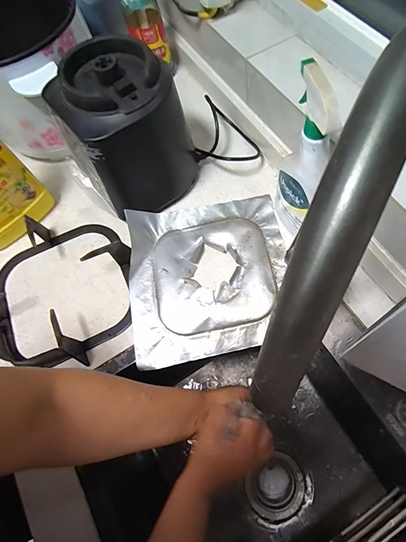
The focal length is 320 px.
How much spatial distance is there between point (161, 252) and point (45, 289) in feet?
0.67

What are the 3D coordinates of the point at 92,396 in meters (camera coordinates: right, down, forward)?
(-0.112, 0.131, 0.346)

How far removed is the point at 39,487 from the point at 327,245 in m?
0.51

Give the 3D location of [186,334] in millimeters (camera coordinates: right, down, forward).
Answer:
(-22, 99, 498)

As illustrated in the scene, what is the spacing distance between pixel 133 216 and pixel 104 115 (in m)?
0.16

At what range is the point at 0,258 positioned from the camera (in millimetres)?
644

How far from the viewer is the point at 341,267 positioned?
0.323 feet

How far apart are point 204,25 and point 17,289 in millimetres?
592

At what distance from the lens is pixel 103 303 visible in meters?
0.54

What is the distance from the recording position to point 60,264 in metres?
0.58

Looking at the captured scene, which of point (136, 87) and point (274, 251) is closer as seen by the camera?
point (136, 87)

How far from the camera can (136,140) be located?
46.8 centimetres

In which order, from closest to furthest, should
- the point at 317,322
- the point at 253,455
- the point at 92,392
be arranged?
the point at 317,322
the point at 92,392
the point at 253,455

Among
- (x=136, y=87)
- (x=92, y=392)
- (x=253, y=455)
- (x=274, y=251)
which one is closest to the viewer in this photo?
(x=92, y=392)

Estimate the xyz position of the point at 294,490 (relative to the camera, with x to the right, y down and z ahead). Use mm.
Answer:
(173, 409, 565)

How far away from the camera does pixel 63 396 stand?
0.33 meters

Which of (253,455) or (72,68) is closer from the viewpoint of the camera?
(253,455)

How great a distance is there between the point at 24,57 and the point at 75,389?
494 mm

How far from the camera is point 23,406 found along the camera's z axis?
11.92 inches

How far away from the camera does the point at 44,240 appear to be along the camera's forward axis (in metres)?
0.61

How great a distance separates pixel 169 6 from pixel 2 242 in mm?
591

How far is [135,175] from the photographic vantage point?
514mm

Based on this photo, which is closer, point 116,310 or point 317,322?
point 317,322
